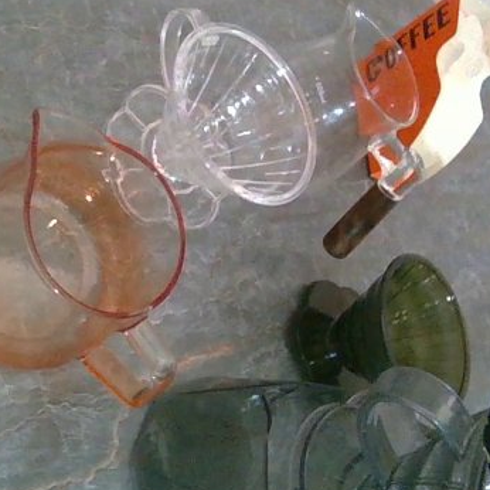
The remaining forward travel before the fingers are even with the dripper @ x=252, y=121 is 0.270 m.
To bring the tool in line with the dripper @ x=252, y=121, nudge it right.
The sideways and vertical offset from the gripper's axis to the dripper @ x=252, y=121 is 0.026 m right and 0.027 m down.
